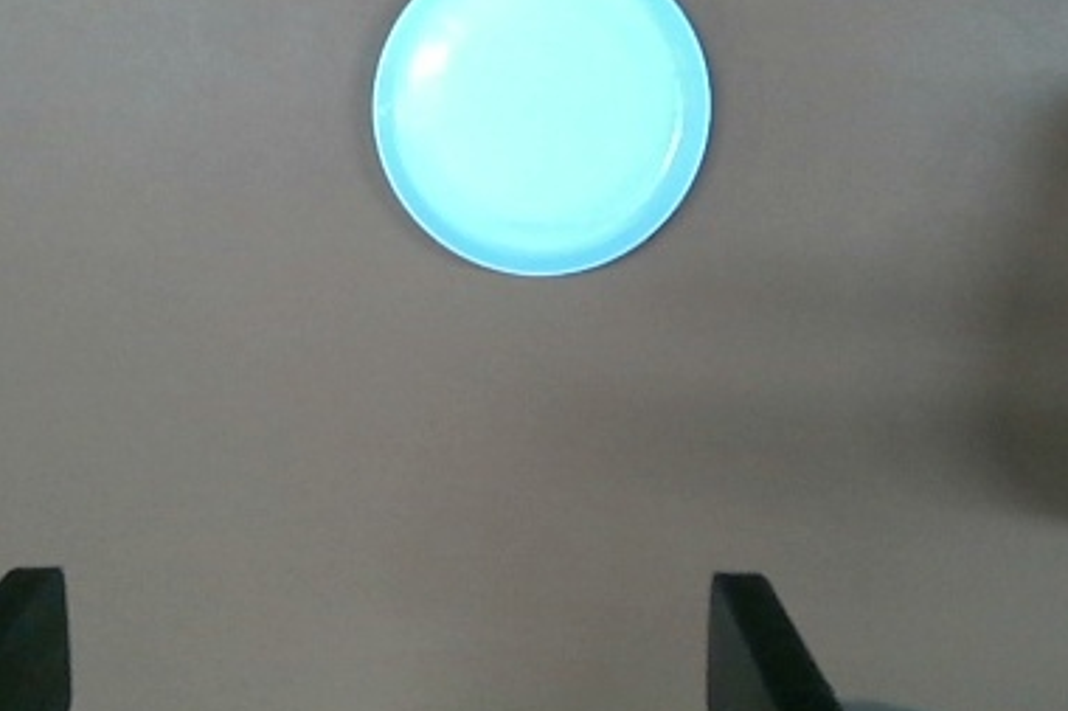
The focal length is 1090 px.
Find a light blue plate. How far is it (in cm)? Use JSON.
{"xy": [543, 82], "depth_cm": 61.2}
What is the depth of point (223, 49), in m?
0.628
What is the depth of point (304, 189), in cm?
63.2
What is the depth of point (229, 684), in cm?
66.2
